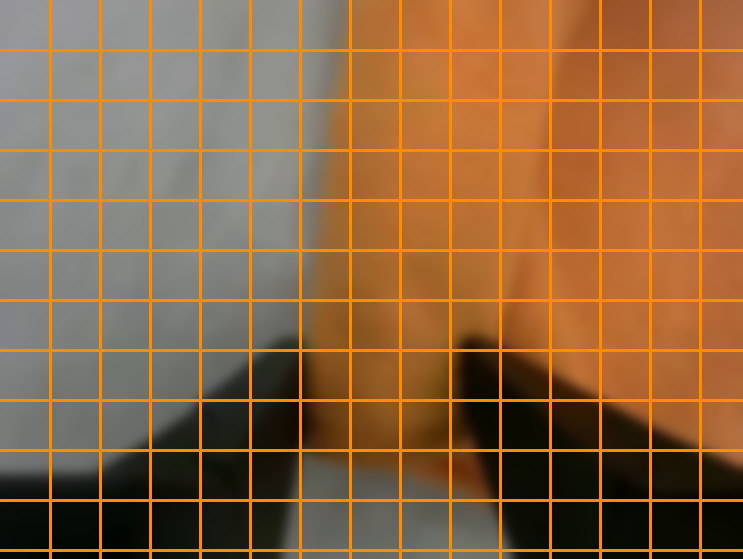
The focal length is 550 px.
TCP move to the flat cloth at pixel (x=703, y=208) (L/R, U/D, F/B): Right: 0.077 meters, then up: 0.022 meters, then forward: 0.029 meters.
